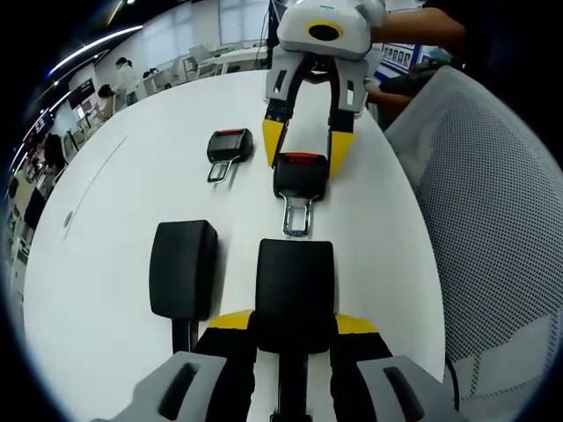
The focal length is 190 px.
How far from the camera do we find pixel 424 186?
0.201m

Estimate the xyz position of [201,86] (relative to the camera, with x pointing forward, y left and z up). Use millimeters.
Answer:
(417, 273, 431)

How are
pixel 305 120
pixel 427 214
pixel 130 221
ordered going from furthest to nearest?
pixel 305 120 > pixel 427 214 > pixel 130 221

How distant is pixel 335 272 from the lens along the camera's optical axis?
149mm

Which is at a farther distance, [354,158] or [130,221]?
[354,158]

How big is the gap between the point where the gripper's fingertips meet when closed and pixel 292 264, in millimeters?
33

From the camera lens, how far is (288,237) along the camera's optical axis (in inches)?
6.47

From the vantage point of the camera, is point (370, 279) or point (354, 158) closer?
point (370, 279)

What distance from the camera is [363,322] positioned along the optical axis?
8.9 centimetres

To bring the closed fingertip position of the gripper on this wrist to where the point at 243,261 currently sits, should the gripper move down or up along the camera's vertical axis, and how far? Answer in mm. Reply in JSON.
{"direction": "up", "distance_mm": 27}

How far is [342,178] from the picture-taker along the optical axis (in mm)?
203

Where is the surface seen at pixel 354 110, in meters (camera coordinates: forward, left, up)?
(0.150, -0.065, 0.112)

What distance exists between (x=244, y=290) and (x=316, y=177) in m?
0.118

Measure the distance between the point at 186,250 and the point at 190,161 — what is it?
15.1cm

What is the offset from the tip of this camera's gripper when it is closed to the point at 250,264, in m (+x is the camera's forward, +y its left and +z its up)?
(0.035, 0.035, 0.026)

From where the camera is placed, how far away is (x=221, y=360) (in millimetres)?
58

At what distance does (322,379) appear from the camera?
104mm

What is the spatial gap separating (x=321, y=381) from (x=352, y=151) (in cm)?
26.1

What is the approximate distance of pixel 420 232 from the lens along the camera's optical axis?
0.558 ft

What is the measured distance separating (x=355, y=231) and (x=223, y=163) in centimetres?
16.7

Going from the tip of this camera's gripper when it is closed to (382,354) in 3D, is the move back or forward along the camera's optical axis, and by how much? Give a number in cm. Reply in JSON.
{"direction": "back", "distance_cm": 5.6}

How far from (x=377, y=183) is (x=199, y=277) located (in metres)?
0.210

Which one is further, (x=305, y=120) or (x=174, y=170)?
(x=305, y=120)

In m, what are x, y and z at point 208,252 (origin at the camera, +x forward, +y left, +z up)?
(0.133, 0.061, -0.022)

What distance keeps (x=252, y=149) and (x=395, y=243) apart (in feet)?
0.658

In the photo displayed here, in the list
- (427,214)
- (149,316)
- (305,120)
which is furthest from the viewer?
(305,120)

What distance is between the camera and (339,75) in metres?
0.136
